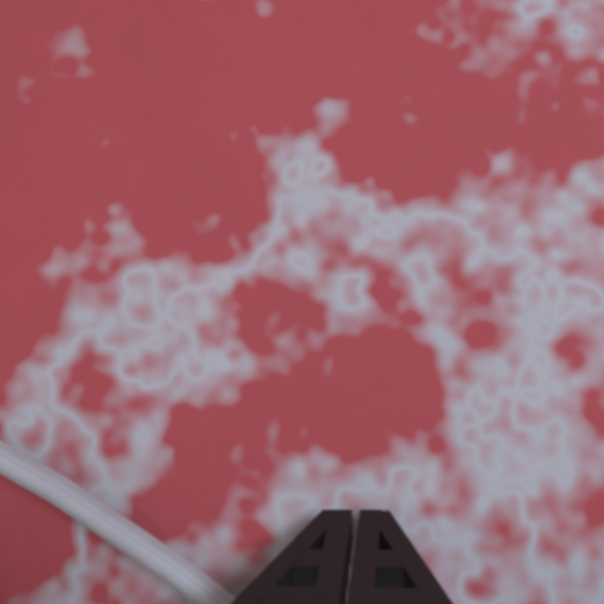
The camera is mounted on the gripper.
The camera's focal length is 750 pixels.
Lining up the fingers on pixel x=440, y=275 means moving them one centimetre to the right and three centimetres up.
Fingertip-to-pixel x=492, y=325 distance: four centimetres.
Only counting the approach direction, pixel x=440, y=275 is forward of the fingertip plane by two centimetres.
